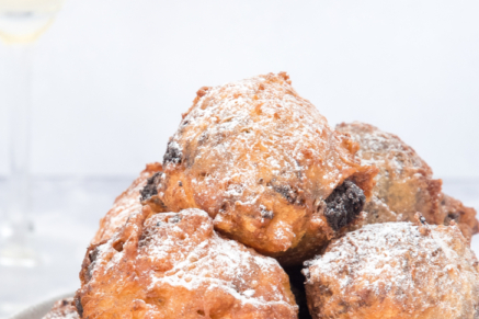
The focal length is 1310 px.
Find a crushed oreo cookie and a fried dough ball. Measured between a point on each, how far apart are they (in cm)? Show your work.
Crushed oreo cookie: pixel (343, 205), depth ~ 35.4 cm
Fried dough ball: pixel (190, 312), depth ~ 33.1 cm
Gap across the image ~ 5.1 cm
Depth gap = 35.4 - 33.1 = 2.3 cm
Total distance = sqrt(gap across the image**2 + depth gap**2) = sqrt(5.1**2 + 2.3**2) = 5.6 cm
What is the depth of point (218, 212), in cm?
34.6
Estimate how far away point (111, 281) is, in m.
0.34
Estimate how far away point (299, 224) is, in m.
0.35
